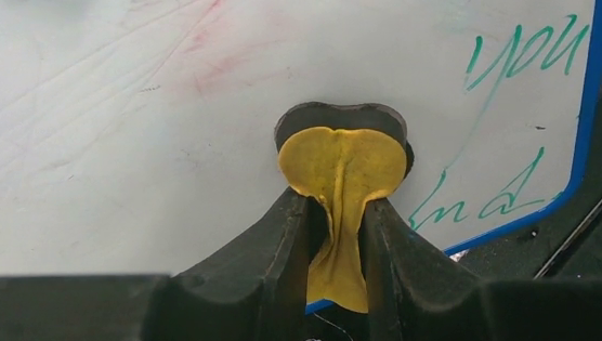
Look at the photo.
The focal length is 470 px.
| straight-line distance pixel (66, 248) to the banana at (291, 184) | Not in this picture |
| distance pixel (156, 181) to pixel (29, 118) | 1.3 inches |
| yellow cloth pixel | (344, 169) |
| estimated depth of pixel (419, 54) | 4.8 inches |
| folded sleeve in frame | False |
